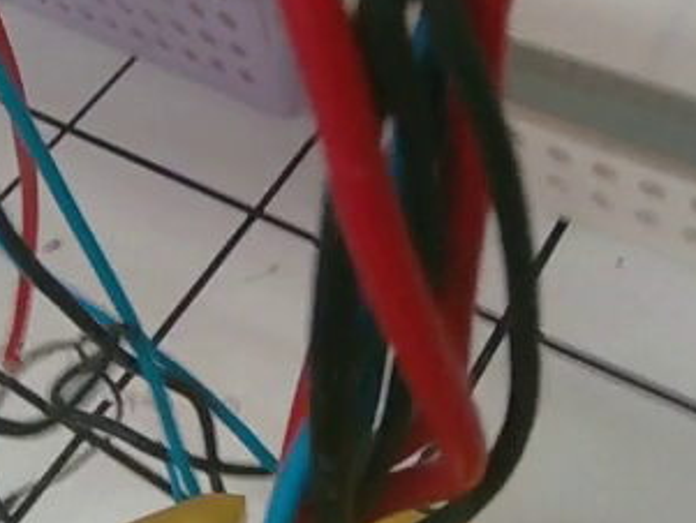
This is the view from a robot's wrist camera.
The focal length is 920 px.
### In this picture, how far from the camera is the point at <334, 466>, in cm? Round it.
6 centimetres

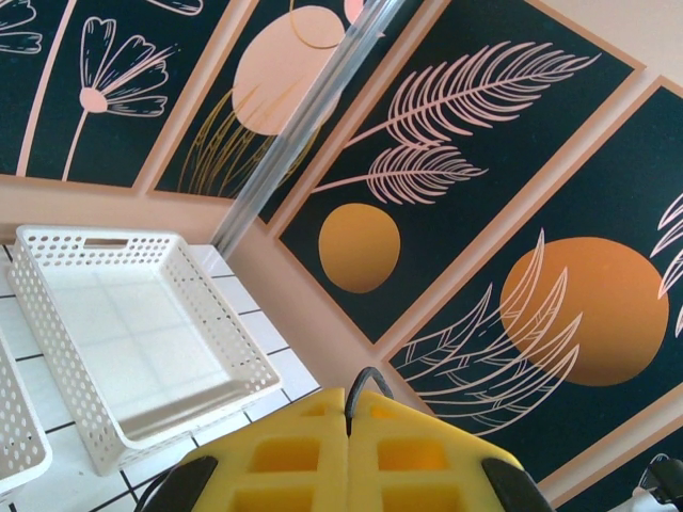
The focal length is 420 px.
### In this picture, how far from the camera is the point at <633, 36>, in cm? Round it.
59 centimetres

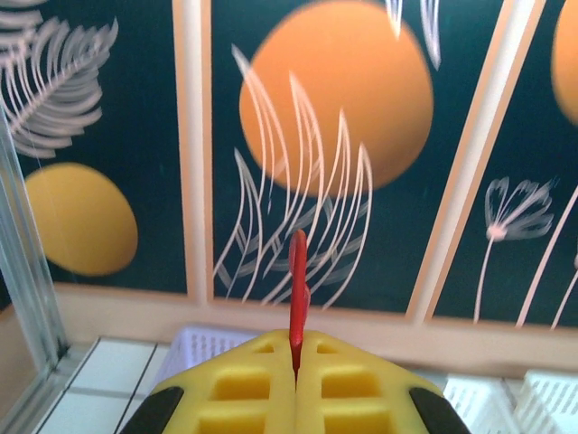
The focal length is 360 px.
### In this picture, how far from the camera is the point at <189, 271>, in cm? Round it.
54 centimetres

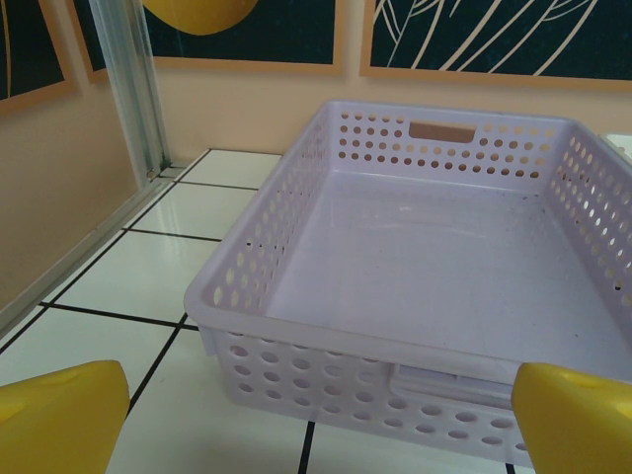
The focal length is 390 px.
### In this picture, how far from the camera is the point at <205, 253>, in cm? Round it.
33 centimetres

